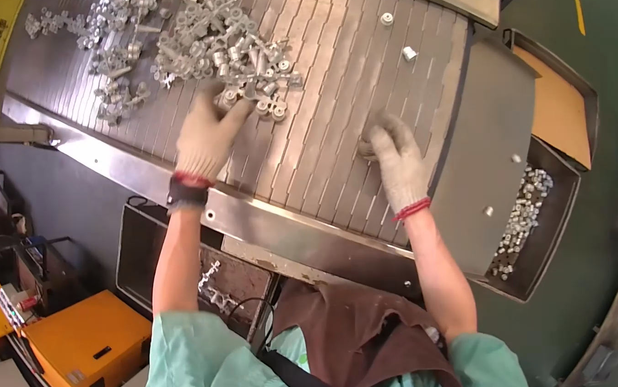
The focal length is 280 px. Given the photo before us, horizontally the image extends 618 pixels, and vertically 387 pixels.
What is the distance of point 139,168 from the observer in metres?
0.547

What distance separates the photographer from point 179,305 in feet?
1.093

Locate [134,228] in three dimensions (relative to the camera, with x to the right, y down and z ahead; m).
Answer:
(-0.523, 0.116, 0.729)

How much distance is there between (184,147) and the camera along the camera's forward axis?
1.250ft

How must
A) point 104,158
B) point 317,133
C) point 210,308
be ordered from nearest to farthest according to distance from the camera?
point 317,133 < point 104,158 < point 210,308

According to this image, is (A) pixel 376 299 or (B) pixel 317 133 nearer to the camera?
(A) pixel 376 299

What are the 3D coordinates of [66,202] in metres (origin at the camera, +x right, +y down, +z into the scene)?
(-2.210, 0.144, 1.876)

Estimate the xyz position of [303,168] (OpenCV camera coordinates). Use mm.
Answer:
(-9, -47, 523)

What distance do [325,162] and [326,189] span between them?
5.1 cm

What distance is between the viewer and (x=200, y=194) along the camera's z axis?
0.384m

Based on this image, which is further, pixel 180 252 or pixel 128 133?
pixel 128 133

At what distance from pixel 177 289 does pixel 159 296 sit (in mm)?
30

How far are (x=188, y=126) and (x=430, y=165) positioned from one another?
430mm

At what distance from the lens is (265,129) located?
20.75 inches

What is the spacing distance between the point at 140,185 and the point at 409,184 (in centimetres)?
55.1

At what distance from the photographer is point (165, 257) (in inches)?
13.86

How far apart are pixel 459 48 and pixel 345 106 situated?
0.274 meters

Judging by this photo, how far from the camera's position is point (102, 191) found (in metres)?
1.795

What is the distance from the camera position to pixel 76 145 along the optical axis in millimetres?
579

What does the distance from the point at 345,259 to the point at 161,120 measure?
0.488 meters

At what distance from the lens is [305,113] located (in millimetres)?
511

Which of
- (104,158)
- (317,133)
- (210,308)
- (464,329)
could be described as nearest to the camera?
(464,329)

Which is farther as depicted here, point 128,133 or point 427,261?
point 128,133
